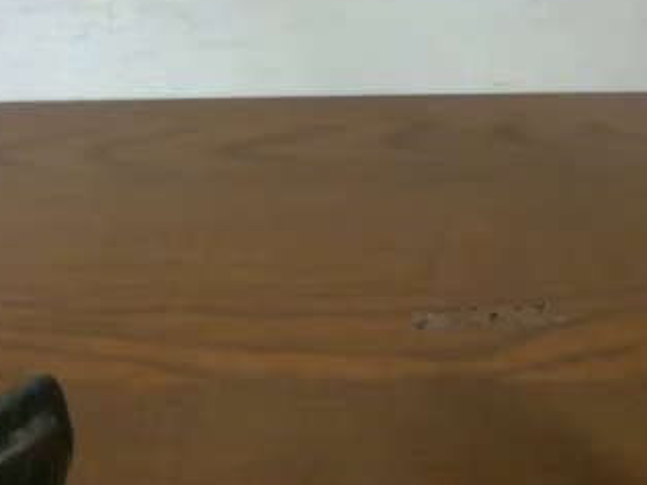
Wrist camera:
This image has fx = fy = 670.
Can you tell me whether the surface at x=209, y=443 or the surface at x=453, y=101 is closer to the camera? surface at x=209, y=443
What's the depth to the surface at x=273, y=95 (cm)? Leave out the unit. 59.9
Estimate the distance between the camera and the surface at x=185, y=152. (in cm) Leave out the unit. 52.6
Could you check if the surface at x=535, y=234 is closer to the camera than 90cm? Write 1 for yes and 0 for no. 1
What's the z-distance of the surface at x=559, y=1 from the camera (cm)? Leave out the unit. 52.3
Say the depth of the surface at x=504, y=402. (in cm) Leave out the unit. 30.3
